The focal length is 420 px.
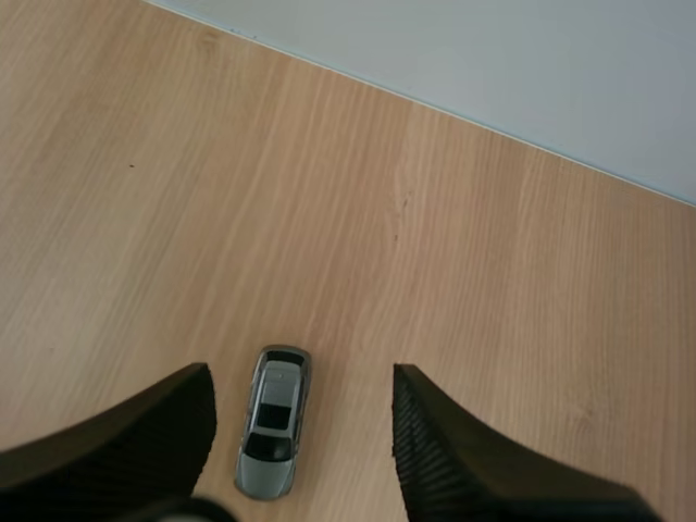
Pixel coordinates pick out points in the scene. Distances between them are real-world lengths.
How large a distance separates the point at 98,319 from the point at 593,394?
0.874ft

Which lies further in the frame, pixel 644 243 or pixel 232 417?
pixel 644 243

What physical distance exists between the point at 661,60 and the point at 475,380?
183 millimetres

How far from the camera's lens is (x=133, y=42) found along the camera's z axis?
0.782ft

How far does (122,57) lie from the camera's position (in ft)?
0.771

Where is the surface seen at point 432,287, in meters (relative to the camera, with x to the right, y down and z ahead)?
(0.046, 0.013, 0.237)

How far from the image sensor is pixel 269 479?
0.597 feet

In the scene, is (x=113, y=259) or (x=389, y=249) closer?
(x=113, y=259)

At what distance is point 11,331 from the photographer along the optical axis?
0.623 feet

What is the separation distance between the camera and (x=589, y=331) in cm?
25.0

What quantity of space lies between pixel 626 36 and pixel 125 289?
26.7 cm

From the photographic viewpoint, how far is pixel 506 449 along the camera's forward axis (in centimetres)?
7.4

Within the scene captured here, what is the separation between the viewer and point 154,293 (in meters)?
0.206

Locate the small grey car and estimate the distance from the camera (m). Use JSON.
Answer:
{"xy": [273, 422], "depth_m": 0.182}

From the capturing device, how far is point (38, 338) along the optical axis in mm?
191

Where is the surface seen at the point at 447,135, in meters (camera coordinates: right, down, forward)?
(0.061, -0.082, 0.265)

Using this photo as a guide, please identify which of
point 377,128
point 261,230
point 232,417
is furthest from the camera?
point 377,128

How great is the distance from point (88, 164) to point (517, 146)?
0.827 ft
